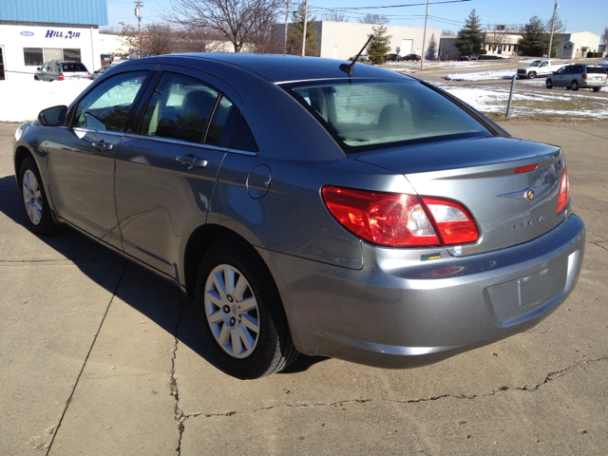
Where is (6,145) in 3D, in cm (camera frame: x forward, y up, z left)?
(1034, 150, 545)

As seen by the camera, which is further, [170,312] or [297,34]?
[297,34]

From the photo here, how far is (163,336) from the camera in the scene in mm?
3477

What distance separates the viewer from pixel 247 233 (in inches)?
105

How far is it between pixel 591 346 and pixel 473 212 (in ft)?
5.38

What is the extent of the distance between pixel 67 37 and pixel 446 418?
3930 centimetres

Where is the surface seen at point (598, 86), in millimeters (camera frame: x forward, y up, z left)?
(34812, 8692, -18116)

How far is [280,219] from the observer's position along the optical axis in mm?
2531

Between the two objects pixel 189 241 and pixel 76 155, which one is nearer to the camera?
pixel 189 241

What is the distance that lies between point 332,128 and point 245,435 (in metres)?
1.48

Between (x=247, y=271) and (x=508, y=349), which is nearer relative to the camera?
(x=247, y=271)

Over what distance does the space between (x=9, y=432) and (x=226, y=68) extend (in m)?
2.11

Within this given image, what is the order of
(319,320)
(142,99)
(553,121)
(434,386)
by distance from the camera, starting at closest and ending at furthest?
(319,320) < (434,386) < (142,99) < (553,121)

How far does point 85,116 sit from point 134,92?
70 centimetres

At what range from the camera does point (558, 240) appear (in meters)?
2.75

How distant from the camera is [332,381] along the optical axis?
3.04 meters

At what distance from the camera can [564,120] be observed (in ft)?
53.3

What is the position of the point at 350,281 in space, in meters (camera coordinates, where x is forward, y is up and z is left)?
(2.32, -0.22, -0.19)

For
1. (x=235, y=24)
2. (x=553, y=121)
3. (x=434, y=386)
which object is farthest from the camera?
(x=235, y=24)

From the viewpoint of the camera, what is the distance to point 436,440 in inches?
101

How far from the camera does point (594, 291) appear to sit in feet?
13.8

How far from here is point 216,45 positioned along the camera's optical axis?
33406 mm

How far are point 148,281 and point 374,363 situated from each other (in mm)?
2410
